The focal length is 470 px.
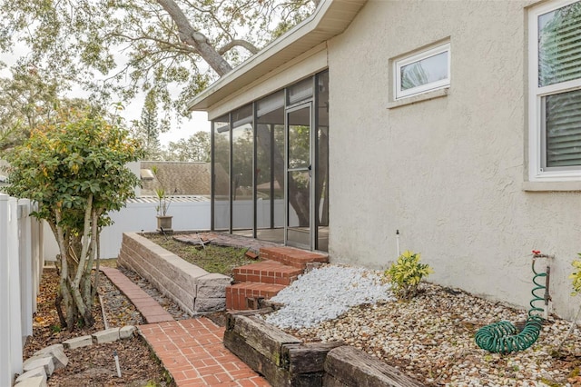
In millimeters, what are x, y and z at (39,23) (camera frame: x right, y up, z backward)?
(-7971, 5405, -14984)

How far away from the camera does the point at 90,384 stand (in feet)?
12.9

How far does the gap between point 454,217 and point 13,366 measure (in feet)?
12.9

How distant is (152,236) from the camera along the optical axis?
11.3 m

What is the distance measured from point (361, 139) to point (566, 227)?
2775mm

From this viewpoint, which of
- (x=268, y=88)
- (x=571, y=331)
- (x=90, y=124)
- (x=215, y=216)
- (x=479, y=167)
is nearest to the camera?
(x=571, y=331)

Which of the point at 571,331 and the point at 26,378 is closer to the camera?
the point at 571,331

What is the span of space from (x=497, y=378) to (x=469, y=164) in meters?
2.12

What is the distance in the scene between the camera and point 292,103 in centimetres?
762

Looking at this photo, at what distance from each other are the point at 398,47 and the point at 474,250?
2.38 m

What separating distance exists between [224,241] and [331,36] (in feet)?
15.1

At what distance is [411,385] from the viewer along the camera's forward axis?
2.65 m

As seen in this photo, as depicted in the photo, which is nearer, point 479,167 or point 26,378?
point 26,378

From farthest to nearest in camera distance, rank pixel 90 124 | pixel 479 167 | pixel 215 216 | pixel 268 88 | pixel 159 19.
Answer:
1. pixel 159 19
2. pixel 215 216
3. pixel 268 88
4. pixel 90 124
5. pixel 479 167

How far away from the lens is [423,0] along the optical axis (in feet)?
16.0

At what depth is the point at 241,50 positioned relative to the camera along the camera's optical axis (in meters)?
16.7

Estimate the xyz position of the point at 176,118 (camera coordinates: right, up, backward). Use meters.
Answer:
(-4.31, 2.83, -17.84)

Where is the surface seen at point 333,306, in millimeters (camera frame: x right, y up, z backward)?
(419, -1099, -4590)

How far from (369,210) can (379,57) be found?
5.91 ft

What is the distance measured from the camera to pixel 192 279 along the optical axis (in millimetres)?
5848

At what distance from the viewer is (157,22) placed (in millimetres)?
15656

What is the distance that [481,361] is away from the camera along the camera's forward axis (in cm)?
299

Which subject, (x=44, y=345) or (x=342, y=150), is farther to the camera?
(x=342, y=150)
